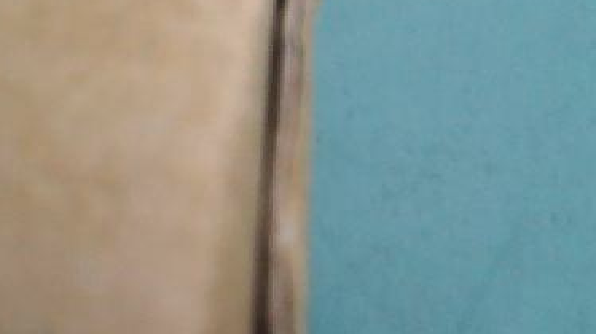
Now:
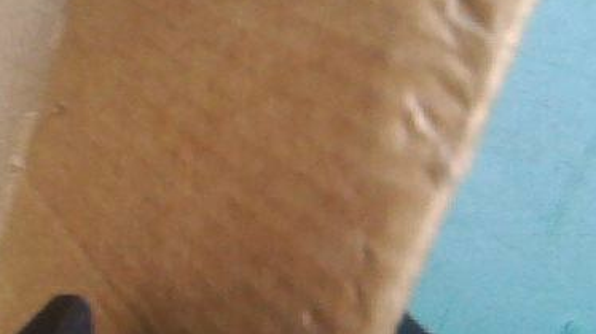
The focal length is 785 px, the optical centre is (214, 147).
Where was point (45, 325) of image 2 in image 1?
on the gripper
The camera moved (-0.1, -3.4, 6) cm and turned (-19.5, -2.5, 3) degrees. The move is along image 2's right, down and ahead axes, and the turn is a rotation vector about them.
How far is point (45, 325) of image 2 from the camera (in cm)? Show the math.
Match in image 1: it moves with the camera, so can't triangulate
Depth ≈ 10.6 cm
